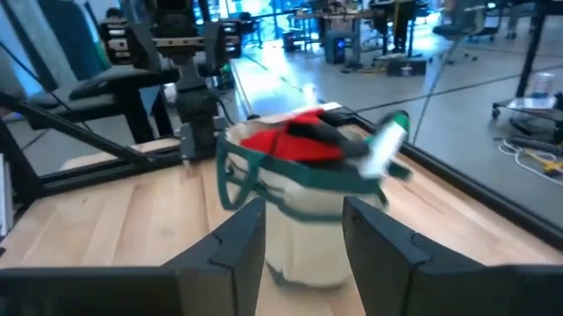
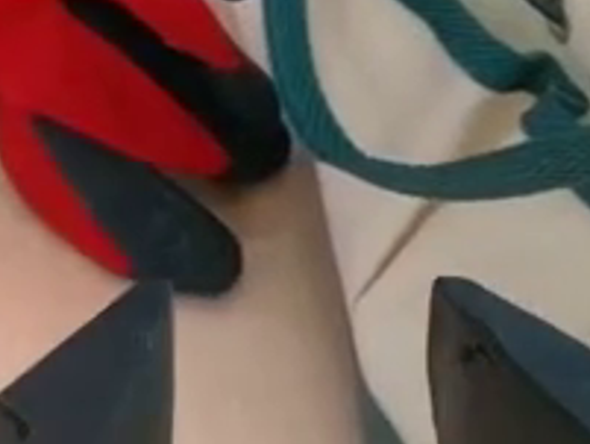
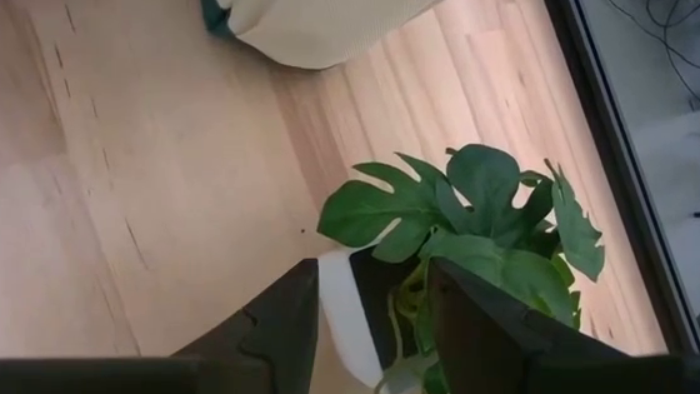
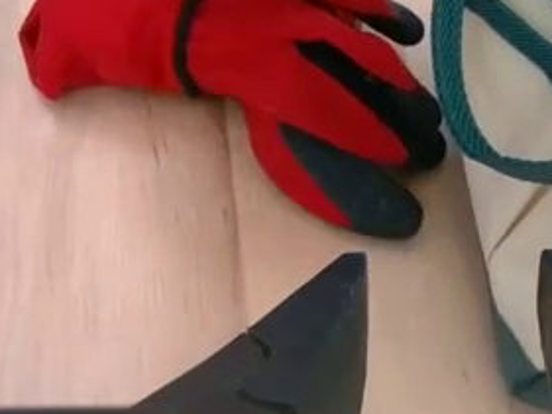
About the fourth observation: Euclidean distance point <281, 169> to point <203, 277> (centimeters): 5.2
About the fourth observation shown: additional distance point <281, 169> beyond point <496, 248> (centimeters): 3.8
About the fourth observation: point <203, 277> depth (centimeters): 26.3
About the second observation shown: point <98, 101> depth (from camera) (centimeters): 24.8
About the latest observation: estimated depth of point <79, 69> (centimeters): 29.0
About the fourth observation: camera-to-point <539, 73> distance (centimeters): 18.4
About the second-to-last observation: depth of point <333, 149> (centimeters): 25.0
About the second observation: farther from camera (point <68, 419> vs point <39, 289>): point <39, 289>
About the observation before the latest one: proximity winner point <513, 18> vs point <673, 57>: point <513, 18>
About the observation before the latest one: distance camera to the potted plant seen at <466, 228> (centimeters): 14.0
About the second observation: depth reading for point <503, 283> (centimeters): 20.2
